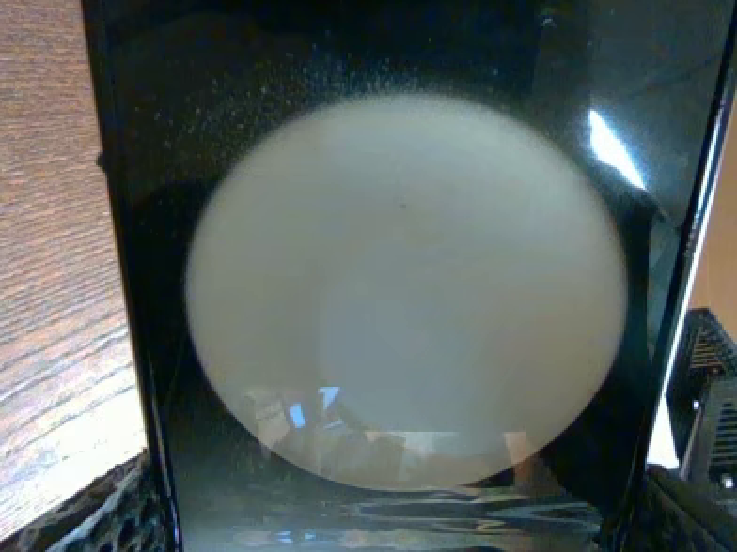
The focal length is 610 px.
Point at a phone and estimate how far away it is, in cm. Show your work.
Position in the image: (412, 117)
Opposite edges: (125, 276), (690, 276)
Size in pixels = 690 - 125 = 565 px
True size ≈ 7.1 cm
Distance from the camera = focal length × true size / size in pixels = 610 × 7.1 / 565 = 7.7 cm
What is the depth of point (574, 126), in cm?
6.9
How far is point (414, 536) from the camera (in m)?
0.092
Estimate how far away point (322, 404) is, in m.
0.085
